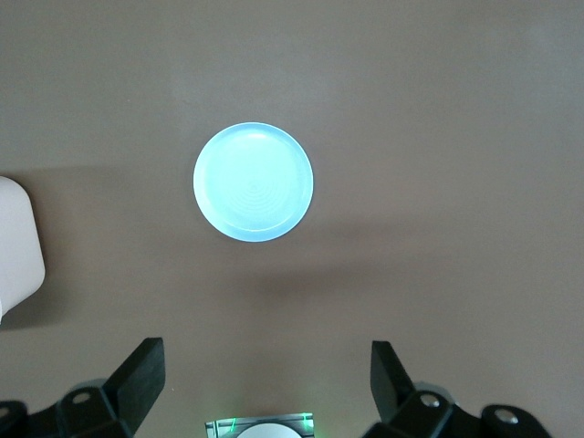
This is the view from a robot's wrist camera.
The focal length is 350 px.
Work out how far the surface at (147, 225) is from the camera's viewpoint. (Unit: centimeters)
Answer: Maybe 57.1 cm.
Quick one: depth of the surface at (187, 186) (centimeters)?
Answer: It's about 56.1 cm away.
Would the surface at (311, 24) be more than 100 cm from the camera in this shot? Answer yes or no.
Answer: No
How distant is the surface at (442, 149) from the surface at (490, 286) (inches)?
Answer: Somewhere around 10.1 in.
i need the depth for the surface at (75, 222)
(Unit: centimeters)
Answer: It's about 56.5 cm away.
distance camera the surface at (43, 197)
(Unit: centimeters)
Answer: About 55.6 cm.
